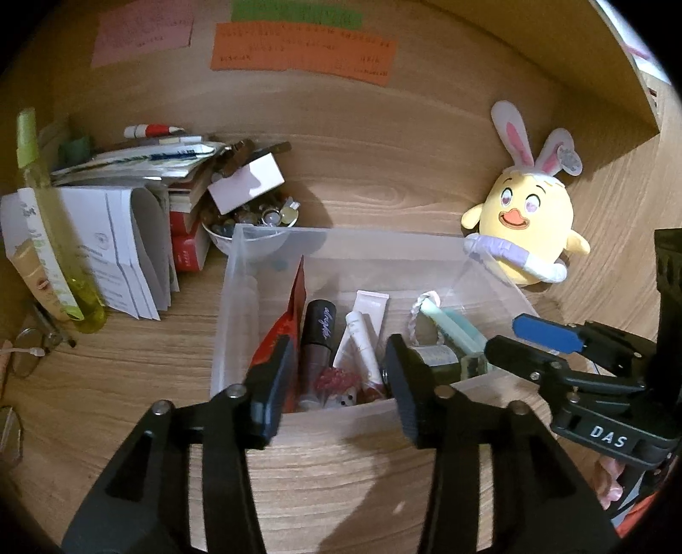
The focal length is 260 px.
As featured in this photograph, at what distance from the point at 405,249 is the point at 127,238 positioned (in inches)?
9.81

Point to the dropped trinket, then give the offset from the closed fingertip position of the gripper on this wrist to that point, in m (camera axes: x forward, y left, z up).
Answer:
[336,379], offset (0.042, 0.003, -0.037)

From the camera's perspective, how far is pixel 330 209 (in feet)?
1.161

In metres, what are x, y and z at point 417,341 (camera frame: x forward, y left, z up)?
(0.244, -0.075, -0.064)

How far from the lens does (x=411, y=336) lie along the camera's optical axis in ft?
0.817

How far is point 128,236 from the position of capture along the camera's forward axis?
0.468 feet

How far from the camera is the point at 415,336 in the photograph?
0.818 feet

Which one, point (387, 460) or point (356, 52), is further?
point (356, 52)

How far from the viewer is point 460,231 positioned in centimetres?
42.8

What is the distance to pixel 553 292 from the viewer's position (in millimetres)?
343

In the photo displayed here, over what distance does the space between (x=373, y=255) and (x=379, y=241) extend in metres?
0.017

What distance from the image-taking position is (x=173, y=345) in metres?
0.192

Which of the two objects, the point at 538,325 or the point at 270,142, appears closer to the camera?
the point at 538,325

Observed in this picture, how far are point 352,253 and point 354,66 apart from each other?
222 mm

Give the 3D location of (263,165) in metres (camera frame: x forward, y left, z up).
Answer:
(0.231, 0.075, 0.108)

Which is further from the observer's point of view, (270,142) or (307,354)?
(270,142)

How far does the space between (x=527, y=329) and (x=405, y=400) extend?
13.7cm

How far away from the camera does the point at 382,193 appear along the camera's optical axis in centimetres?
35.6
